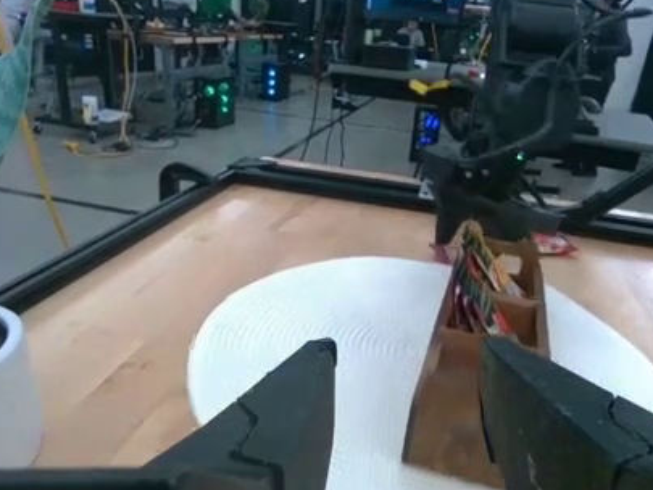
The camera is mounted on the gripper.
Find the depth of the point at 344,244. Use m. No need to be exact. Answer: 0.62 m
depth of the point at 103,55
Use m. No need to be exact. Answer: 3.83 m
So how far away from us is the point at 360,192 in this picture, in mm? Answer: 764 mm
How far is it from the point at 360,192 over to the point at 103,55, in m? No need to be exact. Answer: 3.70 m
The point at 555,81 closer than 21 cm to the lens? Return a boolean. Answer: false
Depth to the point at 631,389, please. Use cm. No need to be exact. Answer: 39 cm
